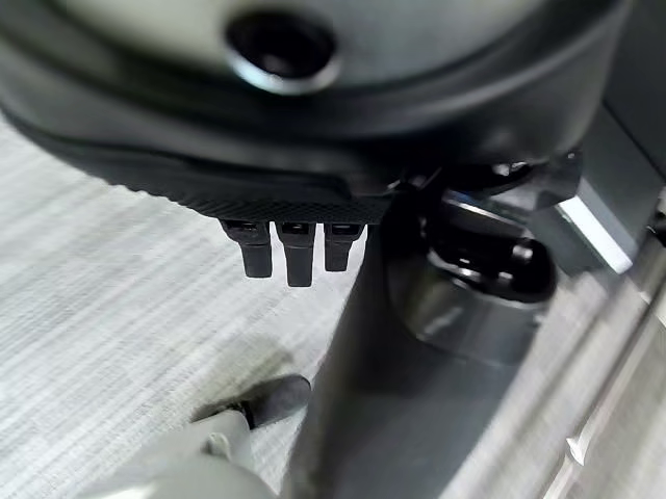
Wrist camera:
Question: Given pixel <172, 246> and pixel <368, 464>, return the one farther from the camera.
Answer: pixel <172, 246>

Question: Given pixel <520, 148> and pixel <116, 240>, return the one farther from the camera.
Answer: pixel <116, 240>

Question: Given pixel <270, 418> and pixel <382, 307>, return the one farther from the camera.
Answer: pixel <270, 418>

